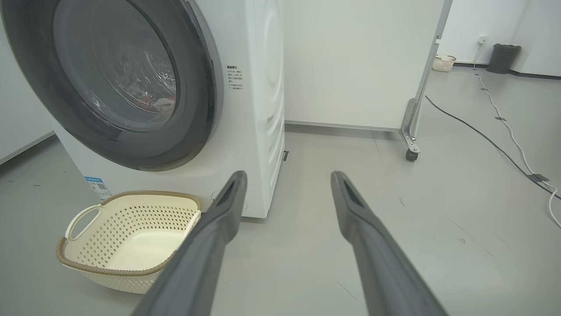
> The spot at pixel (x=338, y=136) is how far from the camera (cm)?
Estimated at 114.0 cm.
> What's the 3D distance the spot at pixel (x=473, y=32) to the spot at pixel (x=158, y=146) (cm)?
About 327.6 cm, straight-line.
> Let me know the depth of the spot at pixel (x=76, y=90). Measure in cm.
Roughly 48.5 cm from the viewpoint.
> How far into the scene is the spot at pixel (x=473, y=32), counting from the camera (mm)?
It's 2207 mm away.
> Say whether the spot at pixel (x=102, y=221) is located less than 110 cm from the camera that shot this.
Yes
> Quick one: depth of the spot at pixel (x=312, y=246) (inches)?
The camera is 23.9 in from the spot at pixel (x=312, y=246).
